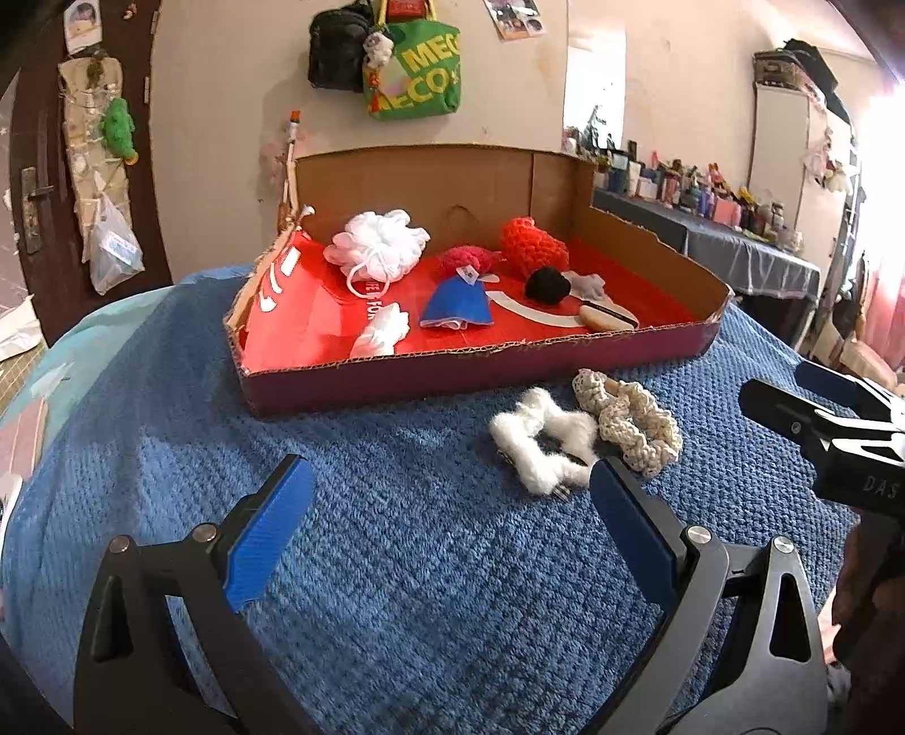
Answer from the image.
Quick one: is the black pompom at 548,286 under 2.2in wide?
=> yes
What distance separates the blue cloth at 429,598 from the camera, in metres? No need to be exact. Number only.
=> 0.11
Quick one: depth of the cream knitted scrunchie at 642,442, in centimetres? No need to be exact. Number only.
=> 16
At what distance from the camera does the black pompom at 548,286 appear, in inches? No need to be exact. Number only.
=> 12
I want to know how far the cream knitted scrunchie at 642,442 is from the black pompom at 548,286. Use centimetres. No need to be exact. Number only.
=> 18
